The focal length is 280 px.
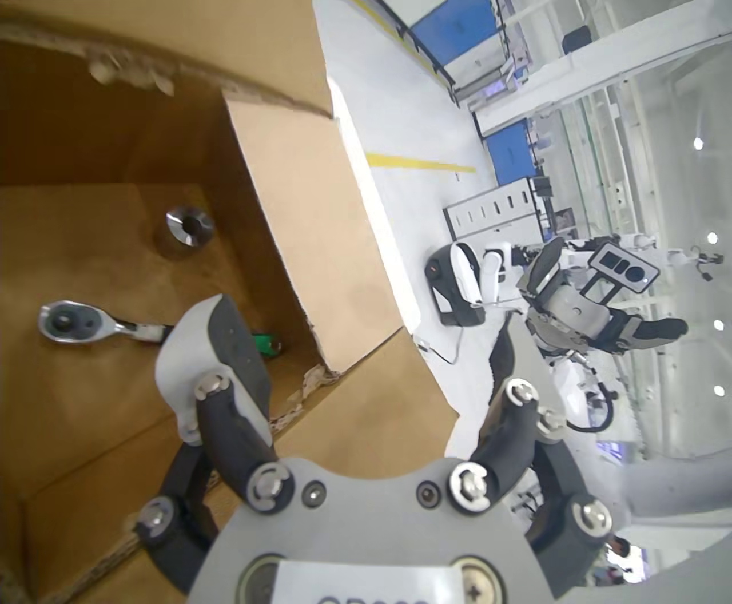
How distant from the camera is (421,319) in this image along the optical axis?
82.83 inches

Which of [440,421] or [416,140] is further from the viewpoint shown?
[416,140]

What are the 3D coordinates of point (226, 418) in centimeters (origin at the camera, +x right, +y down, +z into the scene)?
(-3.8, 3.0, 6.9)

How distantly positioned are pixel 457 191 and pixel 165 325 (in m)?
3.686

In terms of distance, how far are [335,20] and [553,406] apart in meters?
2.758

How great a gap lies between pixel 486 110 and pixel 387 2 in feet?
8.365

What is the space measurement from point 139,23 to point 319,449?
26.5cm

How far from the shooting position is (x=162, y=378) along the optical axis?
7.8 cm

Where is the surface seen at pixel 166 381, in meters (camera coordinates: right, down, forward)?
(-0.061, 0.024, 0.078)

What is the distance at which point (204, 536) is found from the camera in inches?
2.49

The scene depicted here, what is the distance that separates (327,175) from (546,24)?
20.070 ft

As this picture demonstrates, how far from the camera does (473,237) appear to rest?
9.584 ft

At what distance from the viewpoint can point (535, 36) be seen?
12.822 ft

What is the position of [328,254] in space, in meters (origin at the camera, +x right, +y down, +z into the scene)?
(-0.037, -0.041, 0.233)

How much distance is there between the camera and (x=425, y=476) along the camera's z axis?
0.061 m

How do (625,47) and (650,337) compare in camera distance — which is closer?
(650,337)

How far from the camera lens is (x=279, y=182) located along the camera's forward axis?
0.672 feet

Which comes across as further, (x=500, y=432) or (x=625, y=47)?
(x=625, y=47)

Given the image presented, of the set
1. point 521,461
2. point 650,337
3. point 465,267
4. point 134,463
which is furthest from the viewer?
point 465,267

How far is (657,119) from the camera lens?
376.8 centimetres

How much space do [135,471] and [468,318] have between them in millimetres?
2270

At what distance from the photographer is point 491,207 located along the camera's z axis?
276.8 cm

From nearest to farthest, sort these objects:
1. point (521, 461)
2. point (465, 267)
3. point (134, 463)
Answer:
point (521, 461)
point (134, 463)
point (465, 267)
